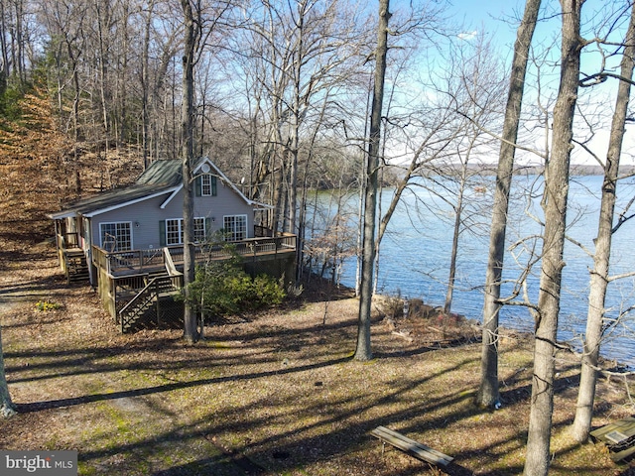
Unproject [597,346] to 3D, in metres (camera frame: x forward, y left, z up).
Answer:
(8.50, -5.75, -2.23)

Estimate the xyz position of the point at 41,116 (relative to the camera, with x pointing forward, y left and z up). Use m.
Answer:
(24.59, 16.40, 7.21)

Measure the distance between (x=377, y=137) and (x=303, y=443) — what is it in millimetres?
7857

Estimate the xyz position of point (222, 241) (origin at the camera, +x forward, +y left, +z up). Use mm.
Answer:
(14445, 3304, -121)

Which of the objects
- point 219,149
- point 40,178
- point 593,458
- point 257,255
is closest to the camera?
point 593,458

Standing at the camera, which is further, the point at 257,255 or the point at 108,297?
the point at 257,255

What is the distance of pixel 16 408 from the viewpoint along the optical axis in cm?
852

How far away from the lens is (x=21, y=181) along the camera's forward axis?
74.6 ft

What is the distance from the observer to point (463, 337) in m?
15.3

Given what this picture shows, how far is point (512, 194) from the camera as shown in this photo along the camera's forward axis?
11586 millimetres

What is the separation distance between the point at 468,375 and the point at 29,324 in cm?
1364

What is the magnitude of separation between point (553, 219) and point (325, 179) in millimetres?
21584

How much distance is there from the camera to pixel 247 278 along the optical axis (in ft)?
57.1

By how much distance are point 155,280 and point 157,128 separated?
1953cm

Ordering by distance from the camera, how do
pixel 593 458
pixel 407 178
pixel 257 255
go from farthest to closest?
1. pixel 257 255
2. pixel 407 178
3. pixel 593 458

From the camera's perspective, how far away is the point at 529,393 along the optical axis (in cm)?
1085

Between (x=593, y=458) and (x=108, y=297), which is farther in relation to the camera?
(x=108, y=297)

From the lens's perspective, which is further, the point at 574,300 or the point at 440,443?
the point at 574,300

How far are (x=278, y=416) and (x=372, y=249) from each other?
525cm

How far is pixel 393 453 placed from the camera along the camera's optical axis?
8.00m

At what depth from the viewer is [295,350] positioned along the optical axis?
516 inches

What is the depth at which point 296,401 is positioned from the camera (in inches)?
389

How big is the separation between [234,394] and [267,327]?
16.6ft
